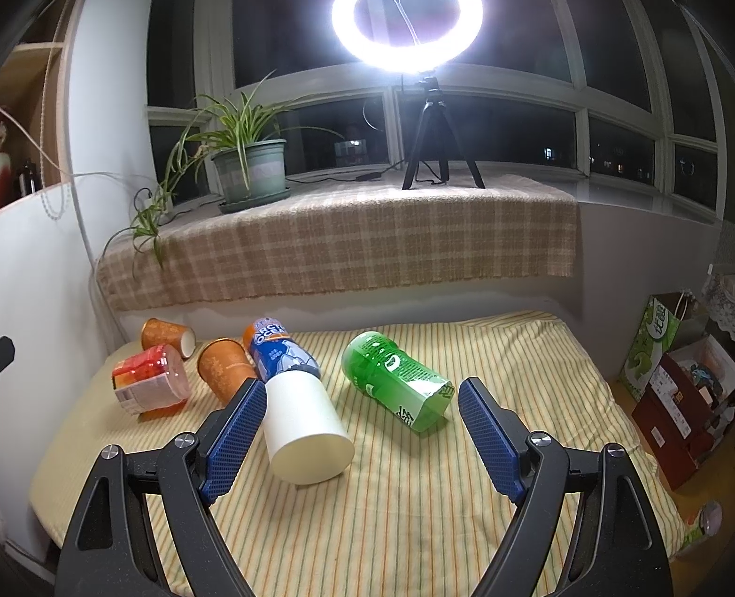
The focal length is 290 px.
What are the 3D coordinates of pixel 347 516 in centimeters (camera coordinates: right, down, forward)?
(-1.6, 18.2, 19.2)

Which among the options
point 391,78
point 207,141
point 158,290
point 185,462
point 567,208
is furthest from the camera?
point 391,78

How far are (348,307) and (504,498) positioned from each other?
33.8 cm

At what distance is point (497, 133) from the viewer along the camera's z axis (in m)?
0.946

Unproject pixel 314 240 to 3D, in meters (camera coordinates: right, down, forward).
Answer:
(-0.073, -0.081, 0.392)

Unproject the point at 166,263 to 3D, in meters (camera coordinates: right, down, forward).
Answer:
(-0.349, -0.063, 0.412)

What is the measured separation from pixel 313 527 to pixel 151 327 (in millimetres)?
396

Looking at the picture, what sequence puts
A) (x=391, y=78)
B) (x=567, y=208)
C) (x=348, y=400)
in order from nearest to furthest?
(x=348, y=400) → (x=567, y=208) → (x=391, y=78)

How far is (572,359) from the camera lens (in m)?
0.307

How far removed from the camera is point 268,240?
39.4 centimetres

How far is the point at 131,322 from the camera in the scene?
1.564 ft

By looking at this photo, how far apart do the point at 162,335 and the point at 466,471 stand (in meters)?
0.460

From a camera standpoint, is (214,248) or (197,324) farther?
(197,324)

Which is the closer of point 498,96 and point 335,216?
point 335,216

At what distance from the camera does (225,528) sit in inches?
6.80

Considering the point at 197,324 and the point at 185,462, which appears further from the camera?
the point at 197,324

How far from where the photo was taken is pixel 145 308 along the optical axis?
457 mm

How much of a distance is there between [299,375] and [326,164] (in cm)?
101.7

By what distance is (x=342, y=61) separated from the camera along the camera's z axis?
2.681 feet

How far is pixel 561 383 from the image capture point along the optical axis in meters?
0.277

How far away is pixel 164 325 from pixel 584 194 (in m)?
0.791

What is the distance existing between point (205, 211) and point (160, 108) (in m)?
0.485

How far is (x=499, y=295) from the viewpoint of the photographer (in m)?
0.427
